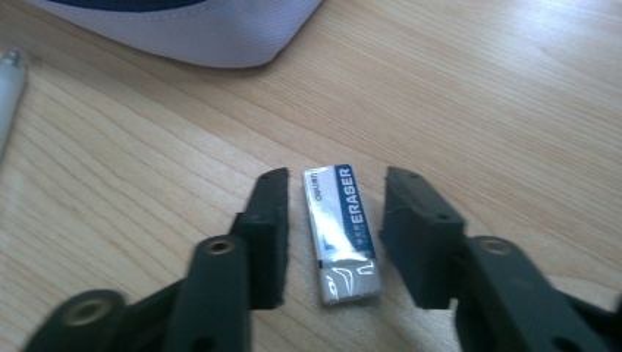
Question: Depth of the point at column 285, row 25 from the viewer?
Answer: Somewhere near 14.0 centimeters.

Question: The point at column 370, row 277 further away than the point at column 474, row 49?
Answer: no

Question: is the point at column 233, row 250 closer than 3 centimeters to the camera
Answer: no

Question: Can you tell if the point at column 547, row 35 is closer to the camera than the point at column 320, row 219?
Answer: no

Question: How far off is the point at column 104, row 15 from whoever took this picture?
Answer: I'd say 11.7 centimeters.

